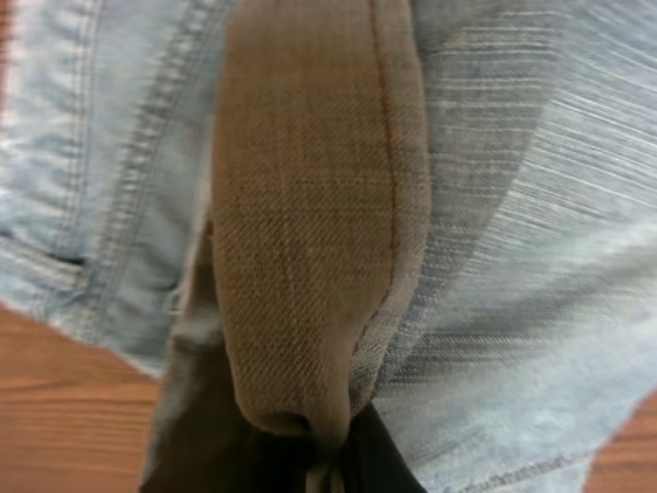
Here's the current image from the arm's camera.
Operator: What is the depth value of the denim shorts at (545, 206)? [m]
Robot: 0.19 metres
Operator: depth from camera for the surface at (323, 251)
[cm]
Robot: 8 centimetres
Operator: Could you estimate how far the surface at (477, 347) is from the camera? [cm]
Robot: 22 centimetres
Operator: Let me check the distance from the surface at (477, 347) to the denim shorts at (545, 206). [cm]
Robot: 7 centimetres
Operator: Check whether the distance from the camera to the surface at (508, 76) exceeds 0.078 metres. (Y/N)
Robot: Y
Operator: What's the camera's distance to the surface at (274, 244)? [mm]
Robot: 78 millimetres
